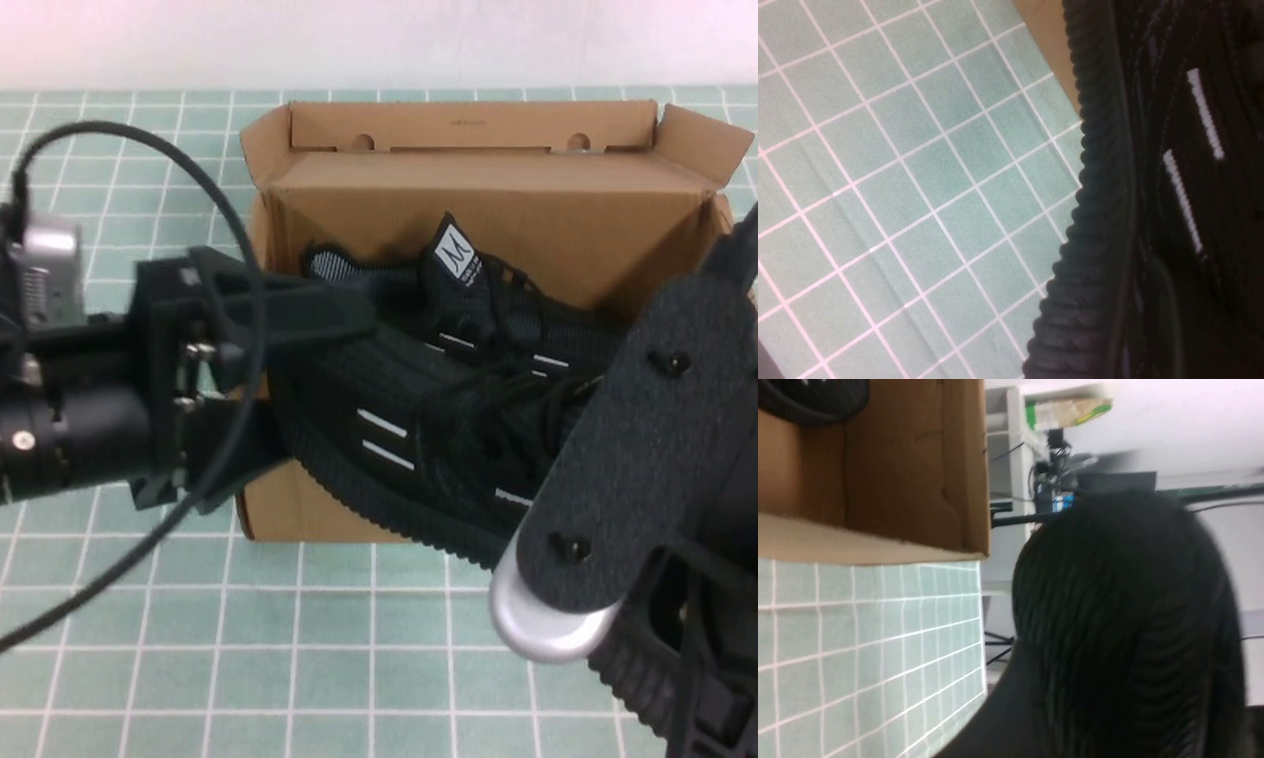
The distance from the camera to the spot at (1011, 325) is 38.1 centimeters.
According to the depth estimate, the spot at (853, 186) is 34.9 centimeters from the camera.
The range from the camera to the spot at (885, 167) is 35.9 centimeters.
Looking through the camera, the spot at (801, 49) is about 34.9 centimeters away.
